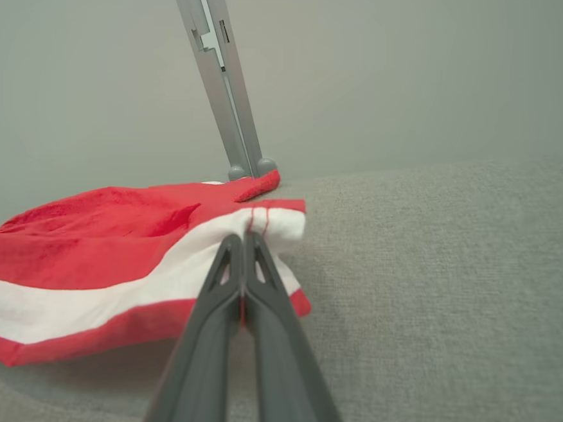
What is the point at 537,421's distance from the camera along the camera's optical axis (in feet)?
0.453

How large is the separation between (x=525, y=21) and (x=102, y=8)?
0.661 meters

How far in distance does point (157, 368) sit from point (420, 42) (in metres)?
0.570

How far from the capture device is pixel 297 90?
0.585m

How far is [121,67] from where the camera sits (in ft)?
1.867

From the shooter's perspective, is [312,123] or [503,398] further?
[312,123]

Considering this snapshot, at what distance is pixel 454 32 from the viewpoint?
1.680 feet

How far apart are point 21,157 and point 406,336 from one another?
0.936 m

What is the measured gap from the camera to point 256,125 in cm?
63.3

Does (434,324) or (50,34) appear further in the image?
(50,34)

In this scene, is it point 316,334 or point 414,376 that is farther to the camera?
point 316,334

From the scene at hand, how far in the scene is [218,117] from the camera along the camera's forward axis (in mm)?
620

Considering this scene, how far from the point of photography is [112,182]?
2.403 ft

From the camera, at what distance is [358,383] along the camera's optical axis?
158mm

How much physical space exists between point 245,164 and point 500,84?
0.450 meters

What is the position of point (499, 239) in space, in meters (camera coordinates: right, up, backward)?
(0.138, -0.018, -0.223)

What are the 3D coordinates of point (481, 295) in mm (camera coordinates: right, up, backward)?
(109, -47, -191)

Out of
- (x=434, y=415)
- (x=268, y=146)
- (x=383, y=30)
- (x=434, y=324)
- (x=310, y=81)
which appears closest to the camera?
(x=434, y=415)

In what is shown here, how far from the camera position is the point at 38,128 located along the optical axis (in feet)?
2.185

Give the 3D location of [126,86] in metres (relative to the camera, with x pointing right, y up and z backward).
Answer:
(-0.306, 0.249, -0.592)

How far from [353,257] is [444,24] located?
0.457 meters

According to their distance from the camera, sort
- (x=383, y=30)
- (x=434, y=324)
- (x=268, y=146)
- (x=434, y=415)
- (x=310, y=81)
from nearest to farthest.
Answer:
1. (x=434, y=415)
2. (x=434, y=324)
3. (x=383, y=30)
4. (x=310, y=81)
5. (x=268, y=146)

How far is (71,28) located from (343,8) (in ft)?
1.583
